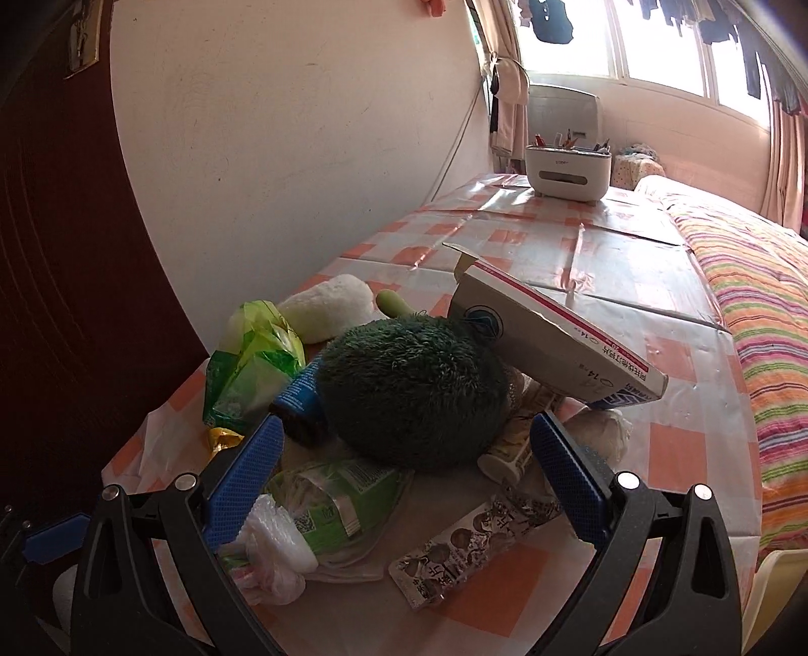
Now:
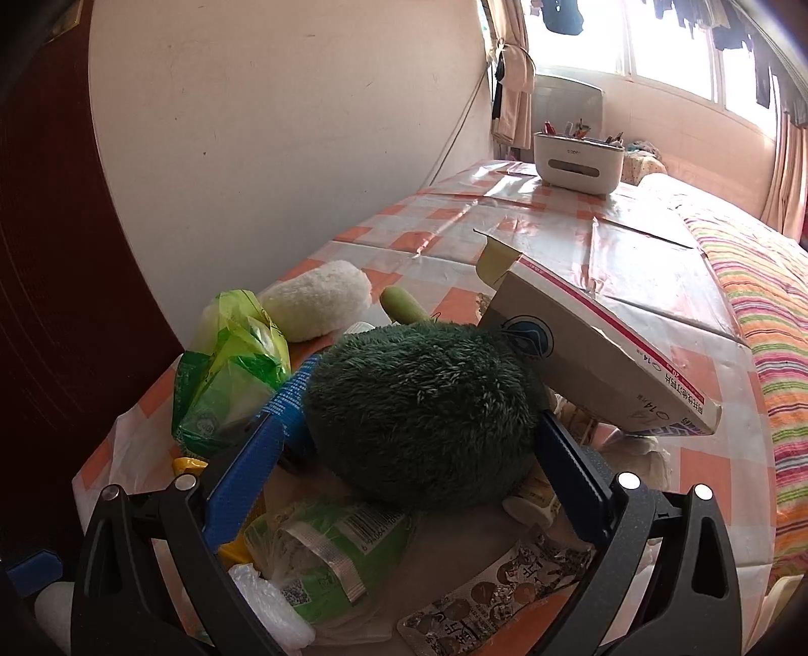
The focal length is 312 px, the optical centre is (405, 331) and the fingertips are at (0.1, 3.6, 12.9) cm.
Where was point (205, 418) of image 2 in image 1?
[234, 402]
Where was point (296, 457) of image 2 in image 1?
[309, 428]
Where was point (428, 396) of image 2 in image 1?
[399, 364]
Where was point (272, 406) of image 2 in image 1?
[290, 390]
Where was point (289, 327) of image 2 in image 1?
[303, 330]
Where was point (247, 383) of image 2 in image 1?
[269, 373]
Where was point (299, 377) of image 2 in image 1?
[312, 366]
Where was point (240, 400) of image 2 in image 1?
[264, 387]
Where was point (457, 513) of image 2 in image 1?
[440, 474]
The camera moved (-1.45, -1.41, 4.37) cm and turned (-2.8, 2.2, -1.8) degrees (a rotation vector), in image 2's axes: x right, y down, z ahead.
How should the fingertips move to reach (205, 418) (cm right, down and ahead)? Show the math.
In image 1: (234, 402)
Lens distortion: too large to triangulate
Estimated depth ≈ 15.4 cm
Right of the camera ≈ -12.0 cm
Down from the camera ≈ 5.2 cm
Offset = (right, down, depth) - fingertips = (-12.0, 5.2, 15.4) - (0.1, 3.6, 12.9) = (-12.1, 1.6, 2.5) cm
Would closing now pinch that exact spot? no
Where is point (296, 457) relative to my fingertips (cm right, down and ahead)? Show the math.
In image 1: (309, 428)
Lens distortion: too large to triangulate
Estimated depth ≈ 14.9 cm
Right of the camera ≈ -5.8 cm
Down from the camera ≈ 6.7 cm
Offset = (right, down, depth) - fingertips = (-5.8, 6.7, 14.9) - (0.1, 3.6, 12.9) = (-5.9, 3.1, 2.0) cm
Would closing now pinch that exact spot? no
